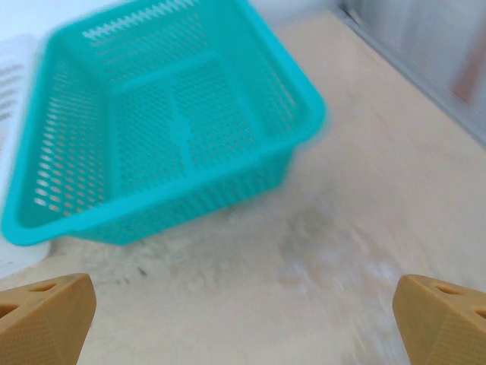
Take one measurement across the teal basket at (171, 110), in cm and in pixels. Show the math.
Real size ≈ 25.4 cm
Edge pixels: (16, 164), (292, 60)
Size in the image = √((292 − 16)² + (164 − 60)²) = 295 px
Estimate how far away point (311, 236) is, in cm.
27.8
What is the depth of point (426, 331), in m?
0.079
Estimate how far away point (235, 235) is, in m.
0.293
